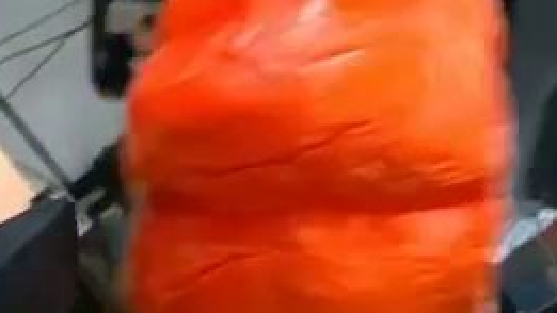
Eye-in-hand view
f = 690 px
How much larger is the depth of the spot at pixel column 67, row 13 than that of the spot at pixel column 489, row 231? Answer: Just about 313.5 centimetres.
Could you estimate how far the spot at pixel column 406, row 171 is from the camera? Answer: 8.9 centimetres.
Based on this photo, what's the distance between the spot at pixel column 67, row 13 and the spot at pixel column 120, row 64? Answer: Estimated: 322.5 centimetres.
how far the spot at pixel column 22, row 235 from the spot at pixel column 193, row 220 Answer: They're about 2.2 centimetres apart.
